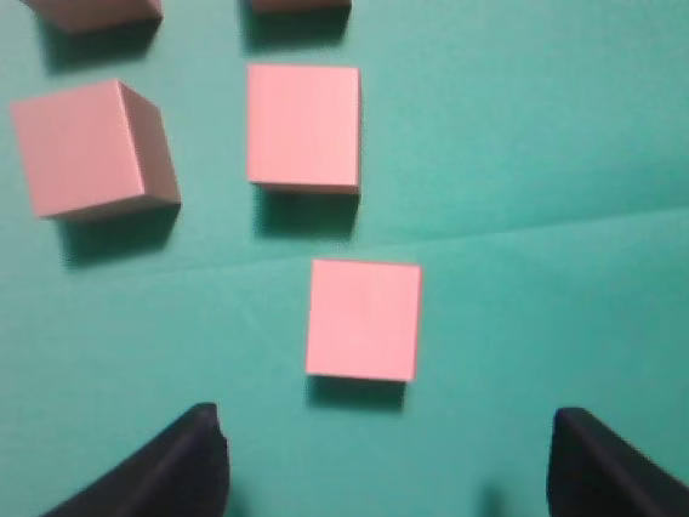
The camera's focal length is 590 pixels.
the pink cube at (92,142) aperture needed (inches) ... 1.5
